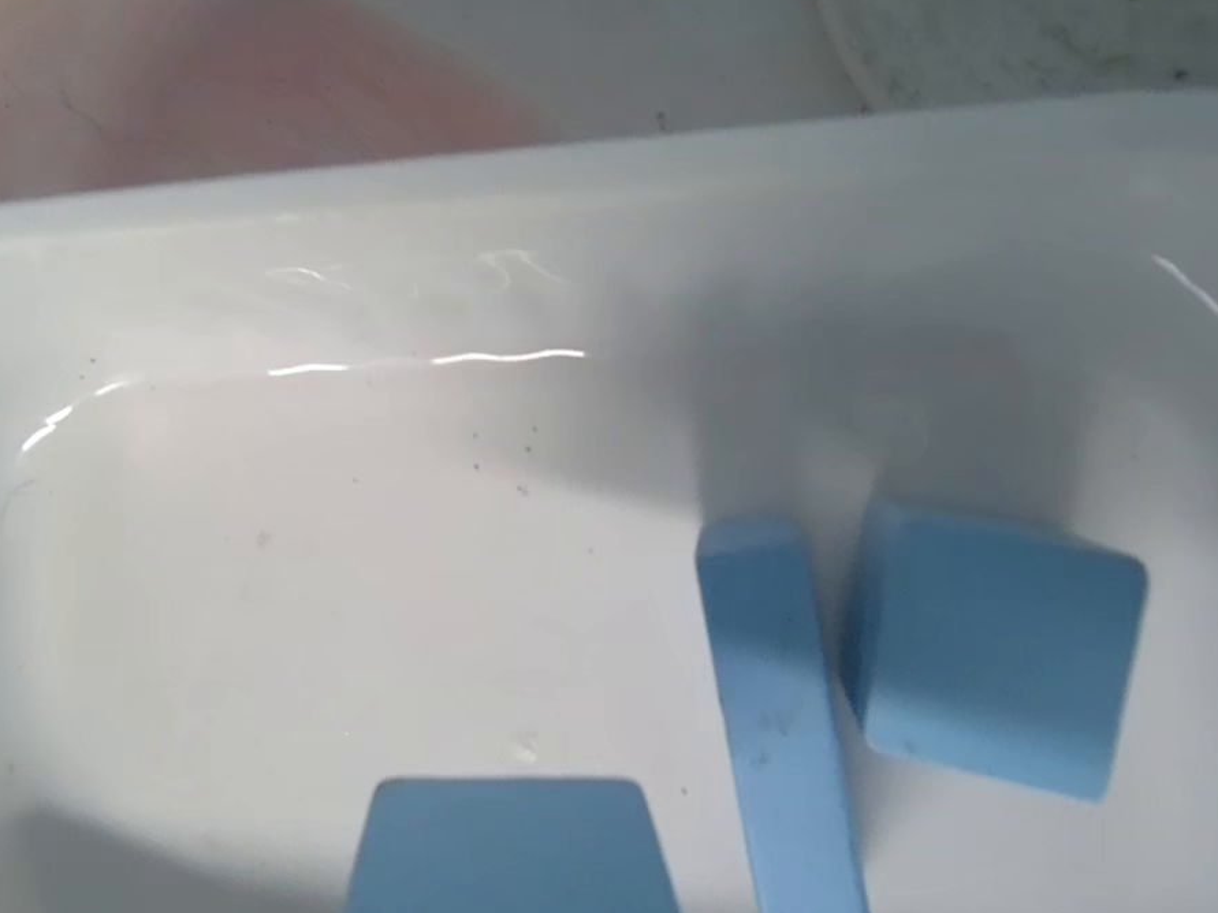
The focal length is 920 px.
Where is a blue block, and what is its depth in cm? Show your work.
Pixel: (760, 604)
Opposite edges: (733, 772), (841, 752)
Span in pixels = √((841 − 733)² + (772 − 752)²) = 110 px
True span ≈ 1.4 cm
Distance = focal length × true span ÷ span in pixels = 920 × 1.4 ÷ 110 = 11.7 cm
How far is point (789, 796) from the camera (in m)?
0.125
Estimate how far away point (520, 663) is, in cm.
16.5
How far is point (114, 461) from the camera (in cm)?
18.2
